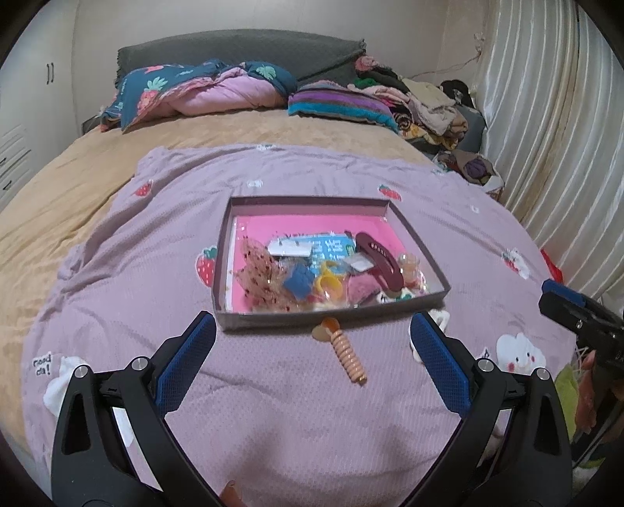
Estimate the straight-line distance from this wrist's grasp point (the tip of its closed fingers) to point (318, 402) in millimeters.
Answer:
139

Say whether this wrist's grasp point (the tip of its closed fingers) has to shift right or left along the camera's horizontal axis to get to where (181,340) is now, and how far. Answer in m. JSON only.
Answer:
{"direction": "left", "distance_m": 0.052}

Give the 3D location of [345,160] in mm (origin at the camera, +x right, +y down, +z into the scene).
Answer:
(97, -255, 658)

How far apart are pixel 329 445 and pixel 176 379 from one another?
0.608 feet

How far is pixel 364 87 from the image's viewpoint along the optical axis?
153.9cm

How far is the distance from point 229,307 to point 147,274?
13.9 cm

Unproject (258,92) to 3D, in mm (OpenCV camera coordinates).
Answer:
(-281, -831, 1061)

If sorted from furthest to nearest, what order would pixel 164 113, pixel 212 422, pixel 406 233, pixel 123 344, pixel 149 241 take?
pixel 164 113, pixel 406 233, pixel 149 241, pixel 123 344, pixel 212 422

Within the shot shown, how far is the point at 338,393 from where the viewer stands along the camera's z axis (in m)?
0.214

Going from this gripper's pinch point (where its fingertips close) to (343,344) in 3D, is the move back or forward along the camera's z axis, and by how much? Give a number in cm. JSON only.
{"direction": "forward", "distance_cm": 11.4}

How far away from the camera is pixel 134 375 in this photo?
5.5cm

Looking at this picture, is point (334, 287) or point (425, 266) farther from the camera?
point (425, 266)

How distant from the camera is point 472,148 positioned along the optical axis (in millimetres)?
1557

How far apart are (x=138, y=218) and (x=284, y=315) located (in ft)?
1.078

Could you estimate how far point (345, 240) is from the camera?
391mm

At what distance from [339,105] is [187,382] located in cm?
129.3

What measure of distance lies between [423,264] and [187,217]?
0.402 meters

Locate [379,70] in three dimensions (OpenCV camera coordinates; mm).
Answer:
(572, -1506, 1552)

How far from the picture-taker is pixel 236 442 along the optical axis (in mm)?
160

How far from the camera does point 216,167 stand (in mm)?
519

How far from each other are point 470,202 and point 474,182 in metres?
1.017

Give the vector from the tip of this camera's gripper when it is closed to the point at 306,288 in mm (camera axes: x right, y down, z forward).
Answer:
(-5, 9, 139)

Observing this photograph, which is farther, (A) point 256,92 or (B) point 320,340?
(A) point 256,92

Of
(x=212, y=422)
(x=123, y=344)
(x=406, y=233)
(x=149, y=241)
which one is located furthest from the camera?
(x=406, y=233)

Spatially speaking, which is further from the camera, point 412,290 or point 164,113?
point 164,113

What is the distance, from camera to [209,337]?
0.332ft

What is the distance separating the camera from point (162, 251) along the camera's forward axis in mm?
313
